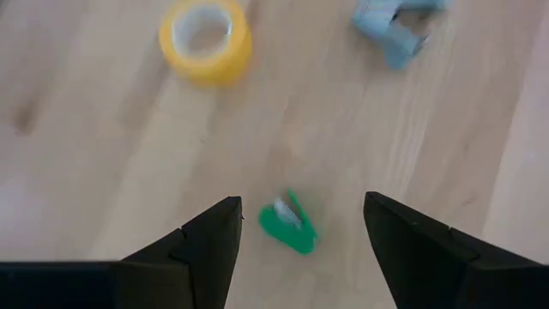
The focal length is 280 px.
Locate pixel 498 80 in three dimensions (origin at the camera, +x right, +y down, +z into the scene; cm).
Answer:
(14.9, -5.1, 18.3)

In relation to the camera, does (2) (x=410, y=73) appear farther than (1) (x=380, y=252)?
Yes

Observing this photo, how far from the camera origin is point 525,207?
0.168 metres

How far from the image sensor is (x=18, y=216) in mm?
204

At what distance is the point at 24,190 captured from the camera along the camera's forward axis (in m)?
0.208

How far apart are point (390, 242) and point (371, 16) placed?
0.160 m

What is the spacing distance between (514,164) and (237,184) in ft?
0.583

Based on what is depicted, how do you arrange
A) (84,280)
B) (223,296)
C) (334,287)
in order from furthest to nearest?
(334,287), (223,296), (84,280)

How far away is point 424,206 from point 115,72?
244mm

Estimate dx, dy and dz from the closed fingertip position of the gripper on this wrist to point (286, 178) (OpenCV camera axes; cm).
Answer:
(-0.3, -0.3, 7.8)

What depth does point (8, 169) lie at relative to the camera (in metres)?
0.212

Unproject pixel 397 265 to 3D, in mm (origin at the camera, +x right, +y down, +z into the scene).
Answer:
(36, 32, 82)

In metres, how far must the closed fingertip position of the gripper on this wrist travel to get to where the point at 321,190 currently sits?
0.077

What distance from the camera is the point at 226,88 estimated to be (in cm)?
20.4

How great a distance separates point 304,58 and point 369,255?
5.54 inches

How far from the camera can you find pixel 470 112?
7.15 inches

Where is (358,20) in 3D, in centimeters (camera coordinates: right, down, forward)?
(5.7, -9.3, 18.9)

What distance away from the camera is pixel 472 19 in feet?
0.632

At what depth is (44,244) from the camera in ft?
0.651

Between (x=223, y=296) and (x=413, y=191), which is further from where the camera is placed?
(x=413, y=191)

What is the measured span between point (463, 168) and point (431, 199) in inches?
1.13

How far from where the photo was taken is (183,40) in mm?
199

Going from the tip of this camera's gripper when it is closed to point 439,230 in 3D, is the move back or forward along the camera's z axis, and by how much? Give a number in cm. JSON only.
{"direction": "back", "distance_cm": 3.7}

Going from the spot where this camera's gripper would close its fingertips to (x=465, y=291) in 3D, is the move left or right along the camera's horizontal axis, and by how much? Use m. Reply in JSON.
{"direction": "right", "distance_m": 0.029}

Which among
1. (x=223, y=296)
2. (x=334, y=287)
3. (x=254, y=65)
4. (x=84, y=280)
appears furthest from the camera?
(x=254, y=65)

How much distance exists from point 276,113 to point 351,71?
60mm

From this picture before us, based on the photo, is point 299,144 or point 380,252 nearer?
point 380,252
